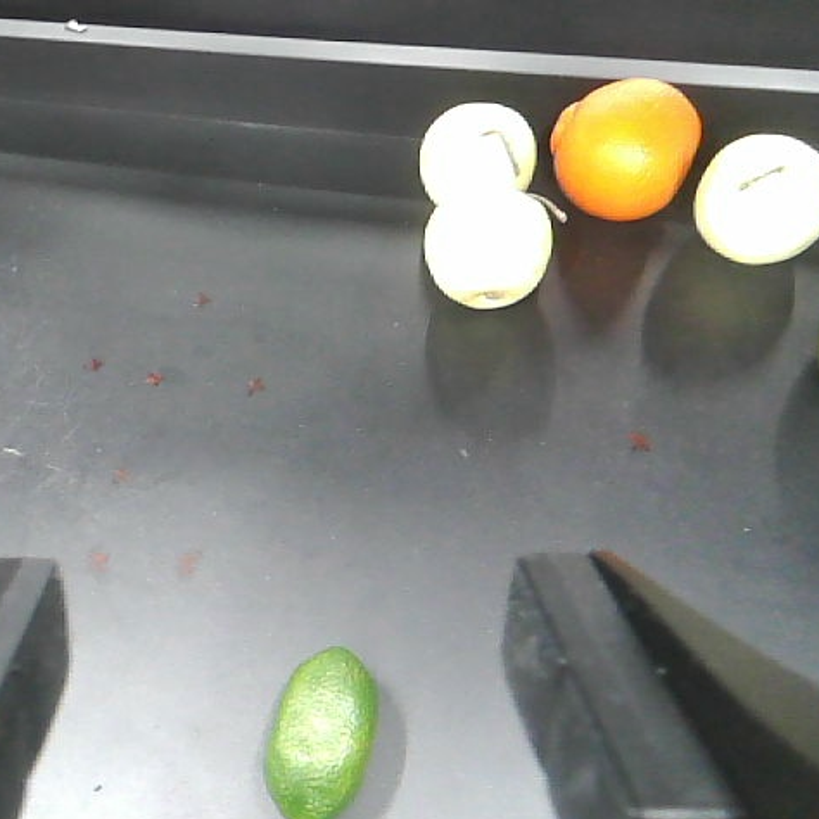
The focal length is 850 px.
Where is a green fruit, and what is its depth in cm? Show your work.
Pixel: (325, 726)
Opposite edges: (273, 724), (369, 751)
Span in the image = √((369 − 273)² + (751 − 724)²) = 100 px
True span ≈ 4.6 cm
Depth = focal length × true span ÷ span in the image = 850 × 4.6 ÷ 100 = 39.1 cm
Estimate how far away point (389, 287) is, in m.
0.62
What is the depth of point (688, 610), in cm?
9.8
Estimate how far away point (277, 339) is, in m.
0.60
